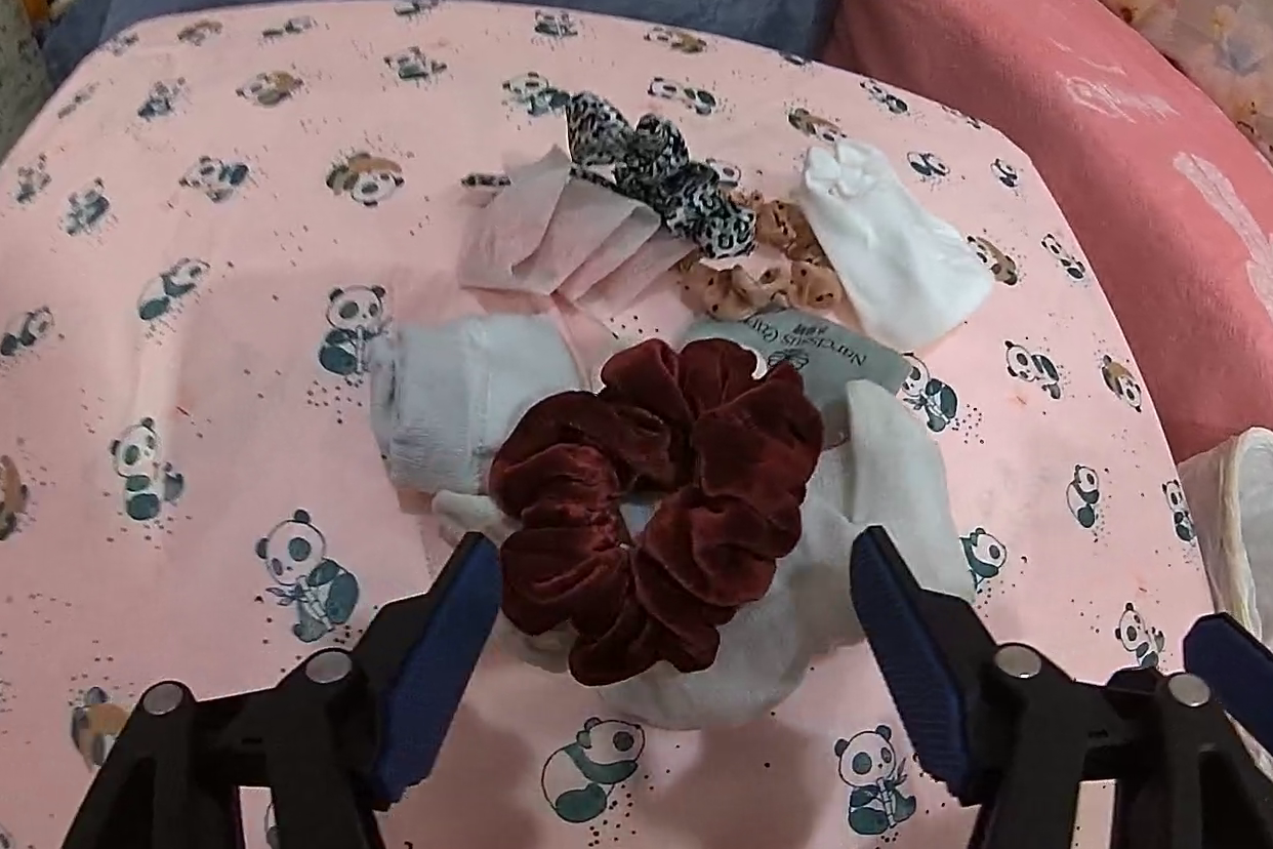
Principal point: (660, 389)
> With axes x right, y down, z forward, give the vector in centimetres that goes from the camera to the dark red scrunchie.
(0.2, 1.1, 13.3)
